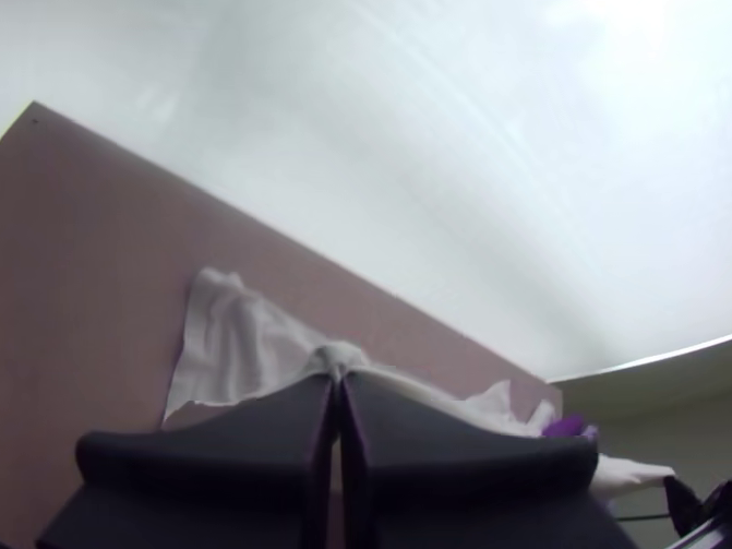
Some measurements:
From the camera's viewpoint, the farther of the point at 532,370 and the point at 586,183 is the point at 532,370.
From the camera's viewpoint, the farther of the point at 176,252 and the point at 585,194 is the point at 585,194.
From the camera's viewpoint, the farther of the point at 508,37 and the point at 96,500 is the point at 508,37.
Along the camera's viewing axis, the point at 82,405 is 23.8 cm out.
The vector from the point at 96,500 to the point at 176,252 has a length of 35.2 cm.
